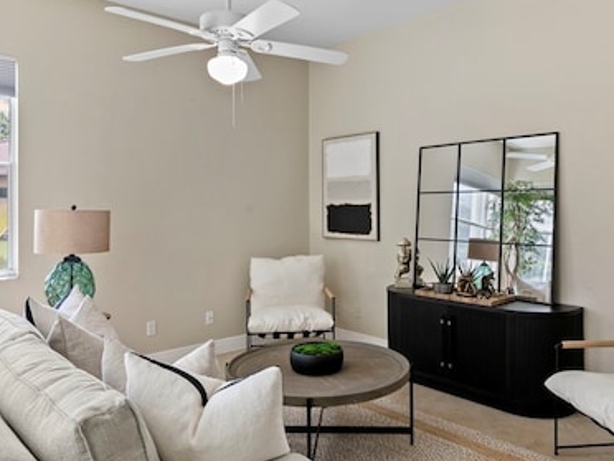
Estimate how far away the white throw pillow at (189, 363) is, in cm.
170.0
